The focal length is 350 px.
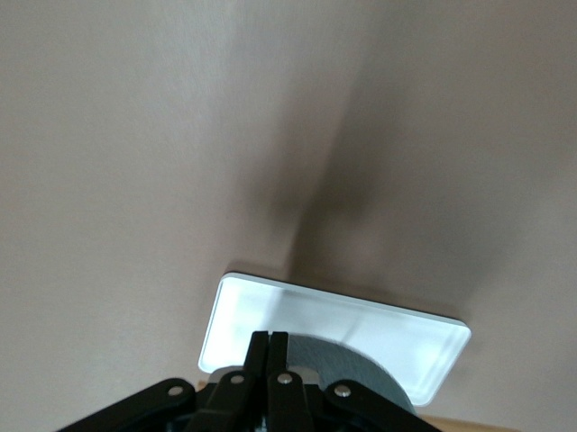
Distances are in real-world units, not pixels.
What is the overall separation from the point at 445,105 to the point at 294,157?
11.7cm

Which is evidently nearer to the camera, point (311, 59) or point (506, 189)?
point (311, 59)

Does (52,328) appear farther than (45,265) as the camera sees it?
Yes

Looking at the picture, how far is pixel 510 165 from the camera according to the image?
0.903 ft

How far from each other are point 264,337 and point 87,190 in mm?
189

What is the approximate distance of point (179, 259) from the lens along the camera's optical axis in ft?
0.939

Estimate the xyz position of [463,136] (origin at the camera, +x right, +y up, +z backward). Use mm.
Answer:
(131, 63, -263)

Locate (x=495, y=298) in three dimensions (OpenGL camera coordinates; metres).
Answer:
(0.192, -0.074, -0.327)

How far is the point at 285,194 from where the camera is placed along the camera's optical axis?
271mm

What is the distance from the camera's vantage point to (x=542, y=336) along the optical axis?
1.150 feet

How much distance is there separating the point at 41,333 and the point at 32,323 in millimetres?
12

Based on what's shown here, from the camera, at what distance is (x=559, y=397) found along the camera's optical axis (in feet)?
1.274

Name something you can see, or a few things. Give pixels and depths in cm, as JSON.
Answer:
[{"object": "dark grey cloth", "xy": [361, 364], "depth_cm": 16.8}, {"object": "small white tray", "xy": [297, 310], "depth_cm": 31.2}]

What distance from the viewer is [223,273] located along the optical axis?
0.965 feet

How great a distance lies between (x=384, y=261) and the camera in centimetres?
30.1

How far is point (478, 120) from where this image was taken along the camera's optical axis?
25.9 cm

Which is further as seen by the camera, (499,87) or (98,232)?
(98,232)

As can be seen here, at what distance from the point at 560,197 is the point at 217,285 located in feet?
0.977
